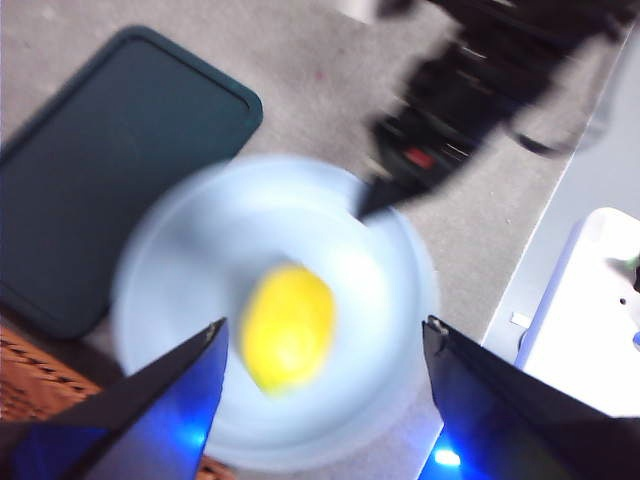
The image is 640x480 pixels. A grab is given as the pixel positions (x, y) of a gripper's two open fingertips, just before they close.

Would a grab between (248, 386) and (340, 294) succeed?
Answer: Yes

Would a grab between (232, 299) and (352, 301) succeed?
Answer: Yes

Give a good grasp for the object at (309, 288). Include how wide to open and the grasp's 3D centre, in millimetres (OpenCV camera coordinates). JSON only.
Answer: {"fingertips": [[236, 331], [348, 324]], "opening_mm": 80, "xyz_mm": [-24, 62, 320]}

